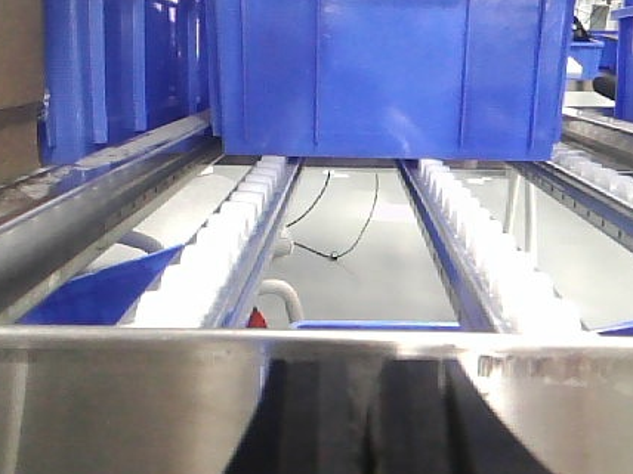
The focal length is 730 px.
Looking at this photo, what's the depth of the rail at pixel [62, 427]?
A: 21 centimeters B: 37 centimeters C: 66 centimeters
A
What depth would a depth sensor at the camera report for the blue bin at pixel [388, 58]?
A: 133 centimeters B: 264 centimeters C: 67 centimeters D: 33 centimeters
C
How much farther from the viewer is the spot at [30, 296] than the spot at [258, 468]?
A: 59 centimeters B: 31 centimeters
B
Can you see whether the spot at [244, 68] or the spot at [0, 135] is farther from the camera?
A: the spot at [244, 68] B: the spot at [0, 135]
A
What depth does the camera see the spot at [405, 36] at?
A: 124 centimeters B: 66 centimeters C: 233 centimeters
B
